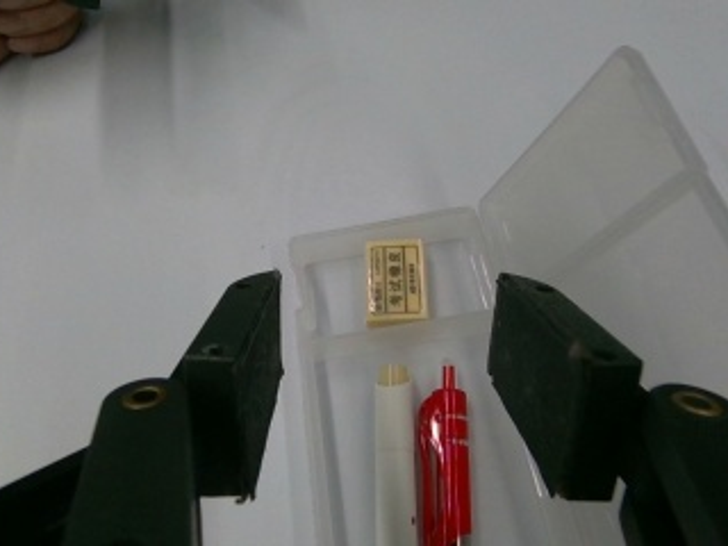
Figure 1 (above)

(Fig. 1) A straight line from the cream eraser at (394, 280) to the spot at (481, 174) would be 2.8 inches long.
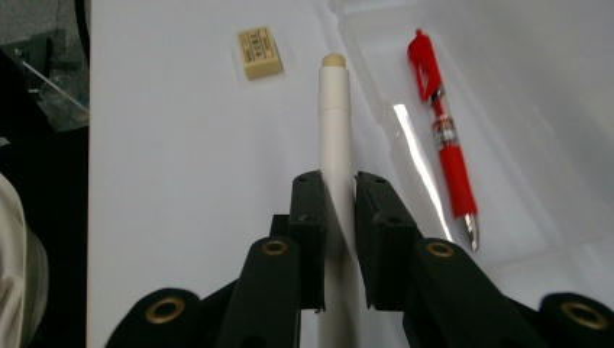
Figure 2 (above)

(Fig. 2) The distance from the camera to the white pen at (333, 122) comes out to 3.8 inches.
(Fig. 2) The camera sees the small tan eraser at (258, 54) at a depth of 7.8 inches.
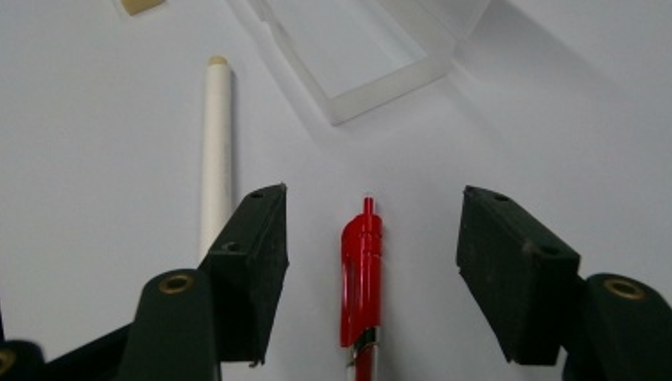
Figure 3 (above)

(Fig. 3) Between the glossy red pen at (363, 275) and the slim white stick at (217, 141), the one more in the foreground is the glossy red pen.
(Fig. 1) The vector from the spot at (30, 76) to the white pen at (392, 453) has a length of 11.3 inches.
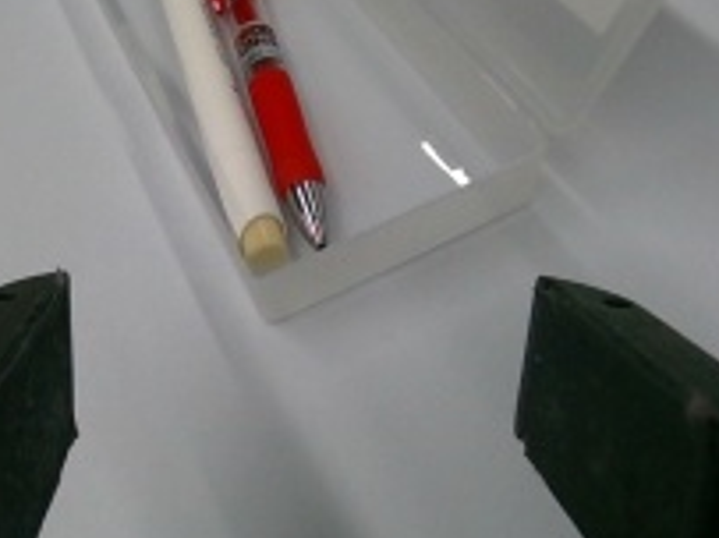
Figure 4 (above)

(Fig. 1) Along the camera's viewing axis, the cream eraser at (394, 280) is 7.1 inches out.
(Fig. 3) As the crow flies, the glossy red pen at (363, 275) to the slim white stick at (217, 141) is 3.6 inches.
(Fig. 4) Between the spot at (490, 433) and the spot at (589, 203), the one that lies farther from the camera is the spot at (589, 203).
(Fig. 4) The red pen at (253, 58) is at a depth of 8.0 inches.
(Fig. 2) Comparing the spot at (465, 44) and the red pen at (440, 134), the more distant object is the spot at (465, 44).
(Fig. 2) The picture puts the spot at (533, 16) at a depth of 9.0 inches.
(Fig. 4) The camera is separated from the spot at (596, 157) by 7.6 inches.
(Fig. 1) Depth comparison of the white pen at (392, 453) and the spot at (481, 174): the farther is the spot at (481, 174).
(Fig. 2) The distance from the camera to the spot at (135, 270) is 6.0 inches.
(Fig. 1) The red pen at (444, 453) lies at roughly 6.1 inches from the camera.
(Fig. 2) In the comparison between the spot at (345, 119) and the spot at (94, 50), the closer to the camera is the spot at (345, 119).
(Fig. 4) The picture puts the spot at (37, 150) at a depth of 8.1 inches.
